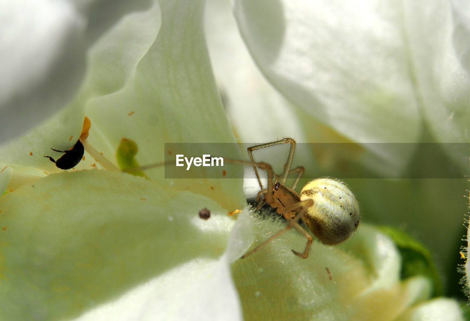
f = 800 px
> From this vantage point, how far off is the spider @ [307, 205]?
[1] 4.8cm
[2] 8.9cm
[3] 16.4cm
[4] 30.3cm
[1] 4.8cm
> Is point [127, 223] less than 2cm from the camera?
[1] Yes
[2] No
[2] No
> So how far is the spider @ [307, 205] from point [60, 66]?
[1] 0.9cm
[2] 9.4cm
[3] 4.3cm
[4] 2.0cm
[4] 2.0cm
